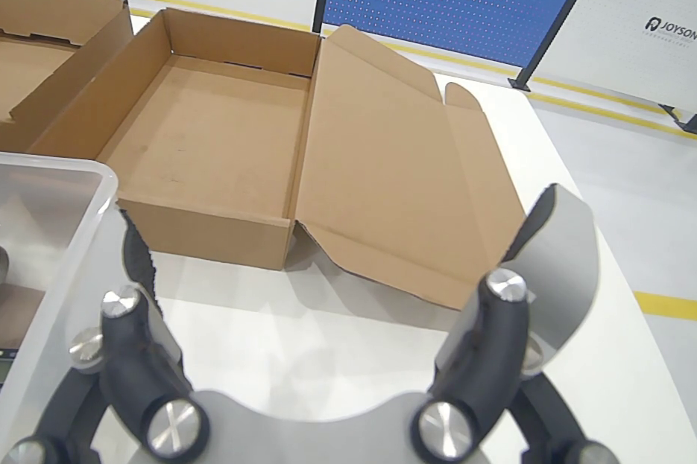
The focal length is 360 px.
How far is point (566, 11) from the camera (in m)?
2.085
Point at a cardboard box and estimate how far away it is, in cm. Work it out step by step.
Location: (232, 132)
Edge pixels: (70, 103), (514, 188)
Size in the image = sqrt((514 - 70)^2 + (188 - 103)^2) = 452 px
Physical size: about 48.3 cm
Distance = focal length * physical size / size in the image = 360 * 48.3 / 452 = 38.5 cm
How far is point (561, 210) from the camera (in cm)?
8.8
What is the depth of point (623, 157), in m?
1.975
